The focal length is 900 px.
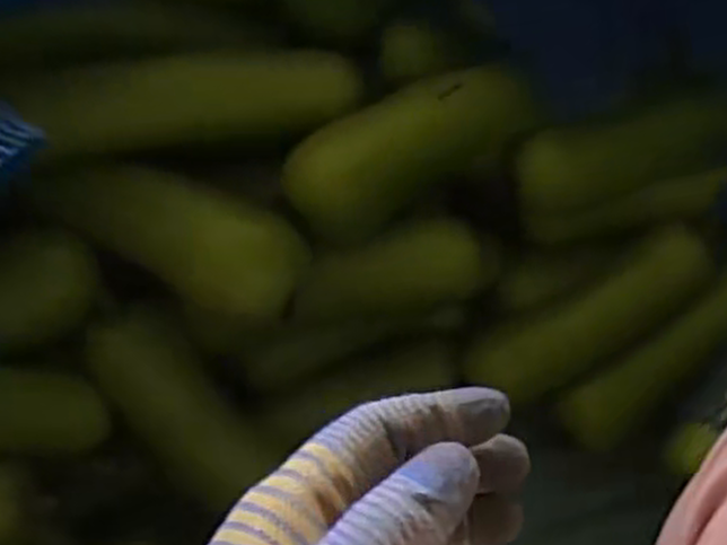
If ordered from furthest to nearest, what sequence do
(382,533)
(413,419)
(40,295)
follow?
(40,295)
(413,419)
(382,533)

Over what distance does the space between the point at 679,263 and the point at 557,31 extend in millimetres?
199

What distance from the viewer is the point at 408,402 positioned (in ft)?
0.89

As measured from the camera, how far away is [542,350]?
661 mm

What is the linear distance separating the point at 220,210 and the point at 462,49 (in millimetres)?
199

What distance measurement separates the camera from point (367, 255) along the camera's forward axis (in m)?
0.57

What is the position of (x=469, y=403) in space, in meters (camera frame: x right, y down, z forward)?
(0.033, 0.041, 0.273)

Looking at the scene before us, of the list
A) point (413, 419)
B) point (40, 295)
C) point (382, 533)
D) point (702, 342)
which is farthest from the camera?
point (702, 342)

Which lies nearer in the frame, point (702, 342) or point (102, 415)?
point (102, 415)

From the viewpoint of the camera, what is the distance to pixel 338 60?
61.0 centimetres

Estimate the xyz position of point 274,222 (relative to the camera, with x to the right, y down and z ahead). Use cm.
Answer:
(-5.3, -2.9, 55.3)

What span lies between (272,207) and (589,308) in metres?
0.26

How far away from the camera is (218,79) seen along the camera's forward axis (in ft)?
1.93

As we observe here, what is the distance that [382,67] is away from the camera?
61.3 cm

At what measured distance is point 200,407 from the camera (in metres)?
0.62

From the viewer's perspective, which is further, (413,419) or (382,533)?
(413,419)

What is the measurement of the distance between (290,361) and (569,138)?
254 mm

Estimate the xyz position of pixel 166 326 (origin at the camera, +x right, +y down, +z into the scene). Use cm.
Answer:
(-13.2, 3.8, 61.3)

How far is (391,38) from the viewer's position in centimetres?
61.5

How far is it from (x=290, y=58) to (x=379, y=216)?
0.398 feet

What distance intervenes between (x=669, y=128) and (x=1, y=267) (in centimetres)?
44.1

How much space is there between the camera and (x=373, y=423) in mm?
263
